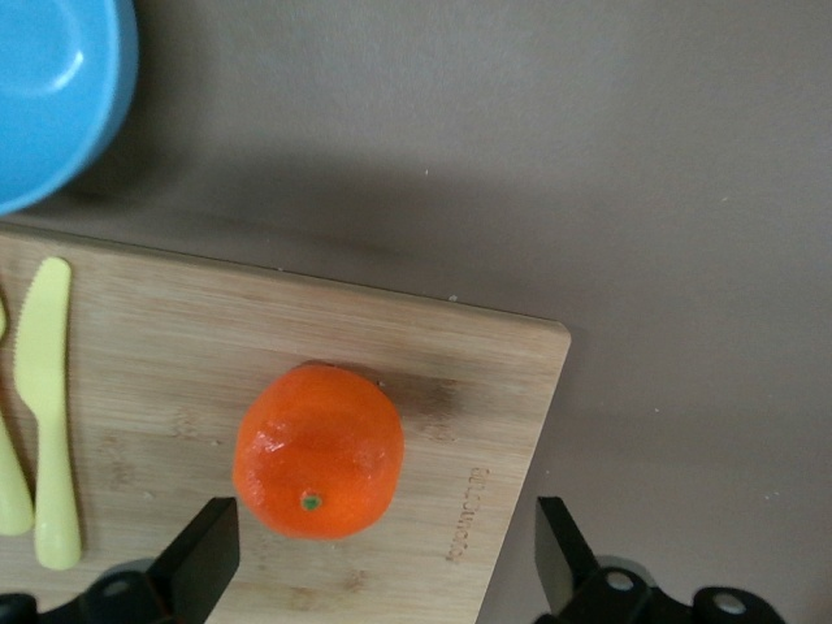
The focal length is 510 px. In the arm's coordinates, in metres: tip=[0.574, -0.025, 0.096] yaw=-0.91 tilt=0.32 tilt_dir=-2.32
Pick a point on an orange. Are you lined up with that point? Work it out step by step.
Orange: pixel (319, 454)
Where the gripper would land: (388, 421)
Gap right in the picture: about -0.027 m
Gap up in the picture: about -0.001 m
Picture right, in the arm's axes = (cos(yaw), sin(yaw)) = (cos(-0.91), sin(-0.91)) = (0.614, -0.790)
Picture up, in the arm's axes = (-sin(yaw), cos(yaw)) = (0.790, 0.614)
Move = gap right * picture right + gap up * picture up = -0.027 * (0.614, -0.790) + (-0.001) * (0.790, 0.614) = (-0.017, 0.021) m
New position = tip + move = (0.574, -0.025) + (-0.017, 0.021) = (0.557, -0.004) m
Distance to move = sqrt((-0.017)^2 + 0.021^2) = 0.027 m
Lined up (within 0.02 m)? 0.027 >= 0.02, so no
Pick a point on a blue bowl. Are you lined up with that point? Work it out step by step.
Blue bowl: pixel (68, 51)
Where the gripper would land: (388, 421)
Gap right in the picture: about -0.113 m
Gap up in the picture: about 0.143 m
Picture right, in the arm's axes = (cos(yaw), sin(yaw)) = (cos(-0.91), sin(-0.91)) = (0.614, -0.790)
Picture up, in the arm's axes = (-sin(yaw), cos(yaw)) = (0.790, 0.614)
Move = gap right * picture right + gap up * picture up = -0.113 * (0.614, -0.790) + 0.143 * (0.790, 0.614) = (0.044, 0.177) m
New position = tip + move = (0.574, -0.025) + (0.044, 0.177) = (0.618, 0.152) m
Distance to move = sqrt(0.044^2 + 0.177^2) = 0.182 m
Lined up (within 0.02 m)? 0.182 >= 0.02, so no
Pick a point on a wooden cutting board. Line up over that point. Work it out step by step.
Wooden cutting board: pixel (180, 338)
Where the gripper would land: (388, 421)
Gap right in the picture: about -0.096 m
Gap up in the picture: about 0.024 m
Picture right, in the arm's axes = (cos(yaw), sin(yaw)) = (cos(-0.91), sin(-0.91)) = (0.614, -0.790)
Picture up, in the arm's axes = (-sin(yaw), cos(yaw)) = (0.790, 0.614)
Move = gap right * picture right + gap up * picture up = -0.096 * (0.614, -0.790) + 0.024 * (0.790, 0.614) = (-0.040, 0.091) m
New position = tip + move = (0.574, -0.025) + (-0.040, 0.091) = (0.534, 0.066) m
Distance to move = sqrt((-0.040)^2 + 0.091^2) = 0.099 m
Lined up to begin with (within 0.02 m)? 0.099 >= 0.02, so no
